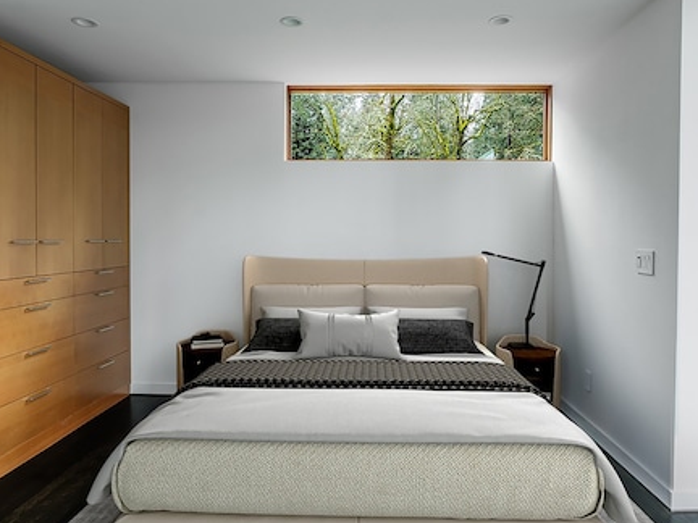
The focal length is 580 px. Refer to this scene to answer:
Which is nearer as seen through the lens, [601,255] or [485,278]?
[601,255]

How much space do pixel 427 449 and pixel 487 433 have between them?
22cm

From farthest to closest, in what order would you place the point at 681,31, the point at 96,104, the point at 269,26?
the point at 96,104 → the point at 269,26 → the point at 681,31

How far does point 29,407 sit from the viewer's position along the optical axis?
3335 millimetres

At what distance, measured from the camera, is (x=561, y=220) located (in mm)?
4271

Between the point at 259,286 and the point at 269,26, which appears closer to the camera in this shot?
the point at 269,26

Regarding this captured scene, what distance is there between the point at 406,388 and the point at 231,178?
7.93 feet

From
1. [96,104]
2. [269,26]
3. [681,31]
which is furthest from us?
[96,104]

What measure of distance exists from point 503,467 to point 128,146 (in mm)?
3708

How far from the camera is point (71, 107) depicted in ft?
12.2

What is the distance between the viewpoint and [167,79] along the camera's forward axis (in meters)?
4.41

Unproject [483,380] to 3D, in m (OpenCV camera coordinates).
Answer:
(0.65, 0.57, 2.82)

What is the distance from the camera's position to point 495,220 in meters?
4.44

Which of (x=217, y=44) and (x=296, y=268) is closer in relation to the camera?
(x=217, y=44)

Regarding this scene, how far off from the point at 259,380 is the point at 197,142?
2.35 metres

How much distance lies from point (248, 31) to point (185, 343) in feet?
7.30

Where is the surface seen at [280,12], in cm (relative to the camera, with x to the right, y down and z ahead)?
(-36, -131, 303)

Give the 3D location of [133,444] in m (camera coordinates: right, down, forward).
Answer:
(-0.77, 0.66, 2.13)

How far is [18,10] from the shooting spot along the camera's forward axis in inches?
120

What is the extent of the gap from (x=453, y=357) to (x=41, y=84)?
291 centimetres

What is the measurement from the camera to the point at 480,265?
4.35m

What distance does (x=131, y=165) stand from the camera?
4.53 m

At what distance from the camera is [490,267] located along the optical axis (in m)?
4.47
